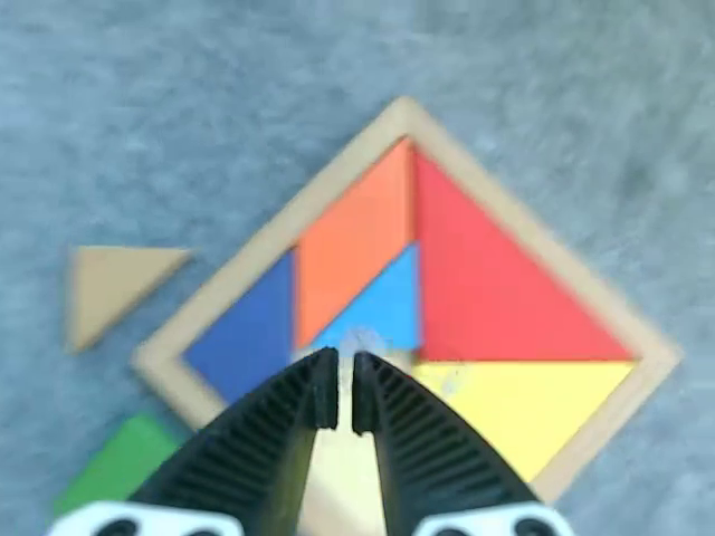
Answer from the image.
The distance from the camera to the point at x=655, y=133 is 17 cm.
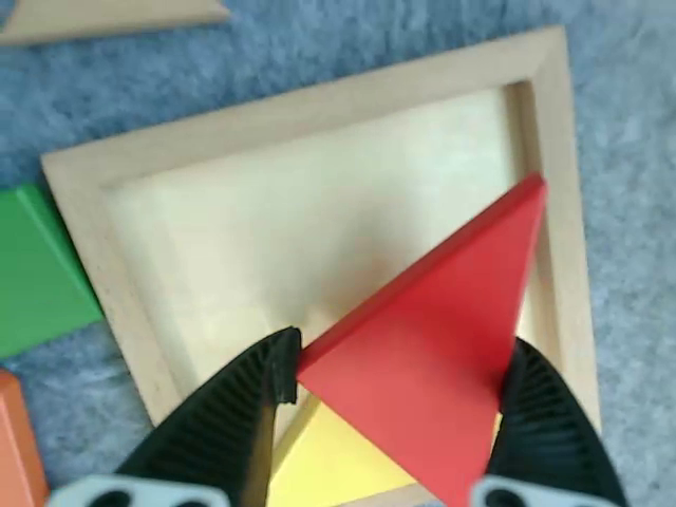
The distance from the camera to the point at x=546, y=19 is 12 cm.
